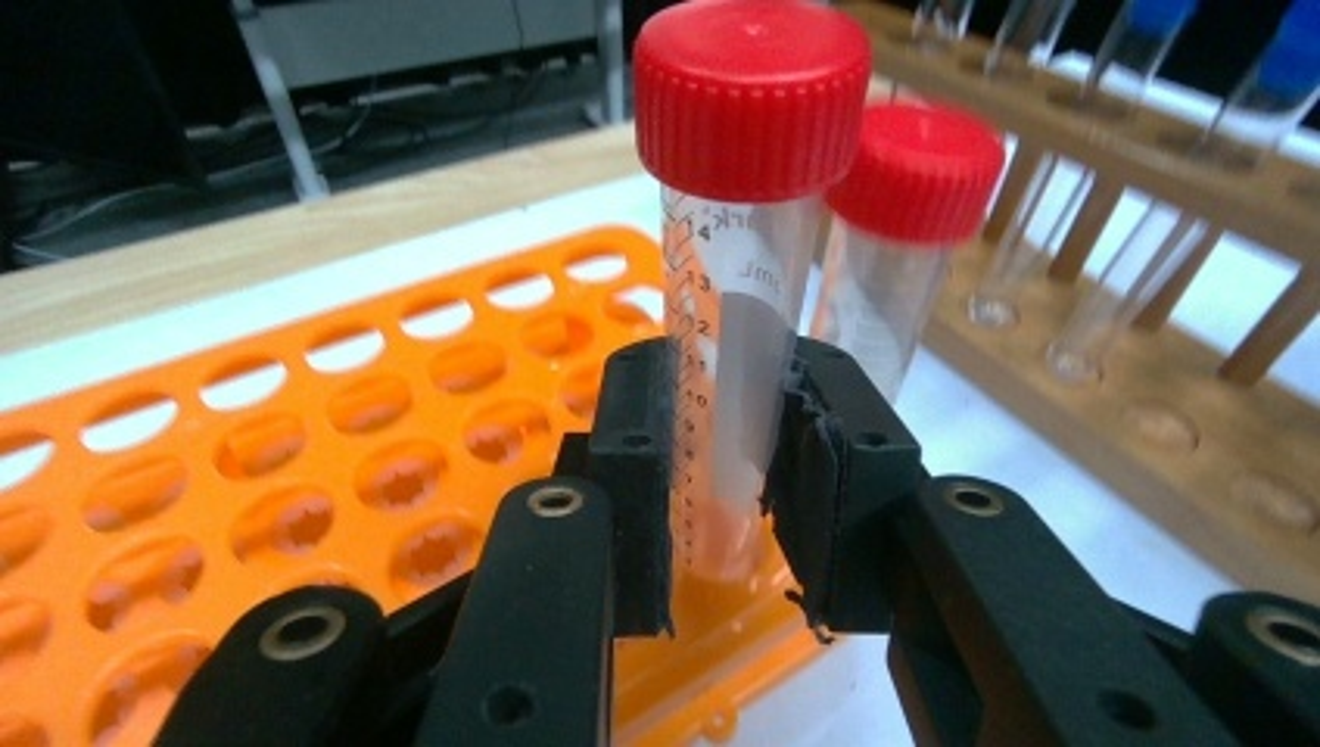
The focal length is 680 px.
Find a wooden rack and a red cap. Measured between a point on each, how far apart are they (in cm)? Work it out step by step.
Wooden rack: at (1184, 427), depth ≈ 19.0 cm
Red cap: at (748, 66), depth ≈ 4.7 cm
Difference in the image plane ≈ 14.7 cm
Depth difference = 19.0 − 4.7 = 14.3 cm
Straight-line distance = √(difference in the image plane² + depth difference²) = √(14.7² + 14.3²) = 20.5 cm
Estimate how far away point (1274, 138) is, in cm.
15.3
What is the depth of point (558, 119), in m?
1.858
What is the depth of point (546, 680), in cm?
4.8
